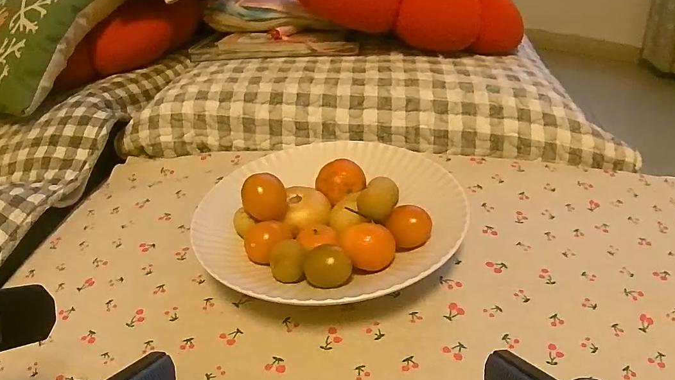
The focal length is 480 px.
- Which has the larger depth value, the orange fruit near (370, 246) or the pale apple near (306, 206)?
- It would be the pale apple.
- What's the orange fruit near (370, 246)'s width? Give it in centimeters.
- Maybe 3.2cm.
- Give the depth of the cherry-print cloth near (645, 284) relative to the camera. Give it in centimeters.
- Around 32.7cm.
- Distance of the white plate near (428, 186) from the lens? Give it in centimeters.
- 38.7cm or so.
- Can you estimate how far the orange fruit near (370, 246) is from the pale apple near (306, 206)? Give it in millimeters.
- Best guess: 72mm.
